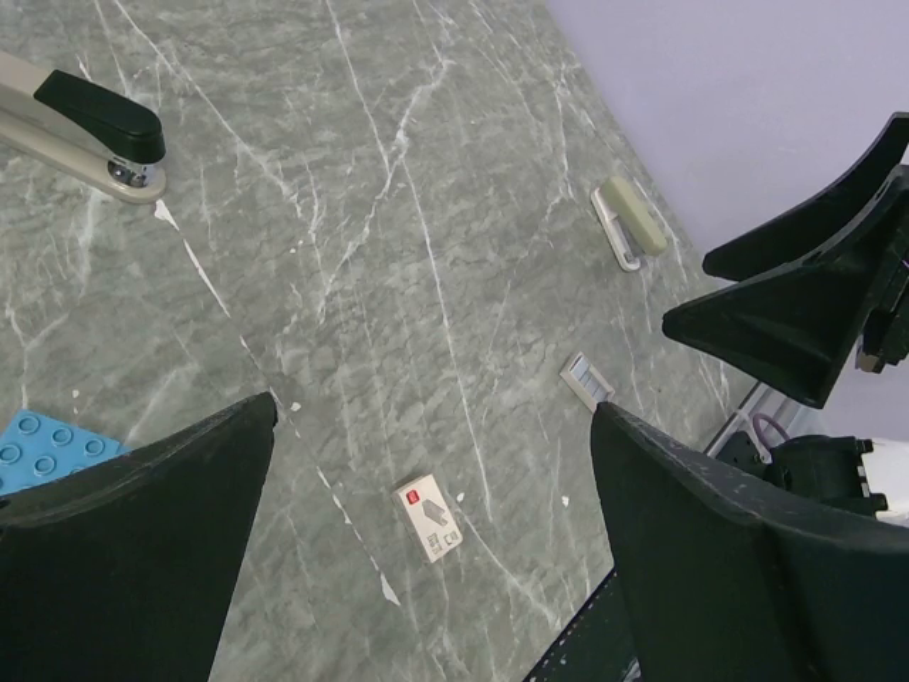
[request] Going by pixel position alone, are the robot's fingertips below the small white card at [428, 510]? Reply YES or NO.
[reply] NO
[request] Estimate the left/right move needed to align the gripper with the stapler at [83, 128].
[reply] 21.6 cm left
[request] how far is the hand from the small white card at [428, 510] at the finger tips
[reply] 26.1 cm
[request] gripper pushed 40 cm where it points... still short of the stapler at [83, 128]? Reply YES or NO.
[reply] NO
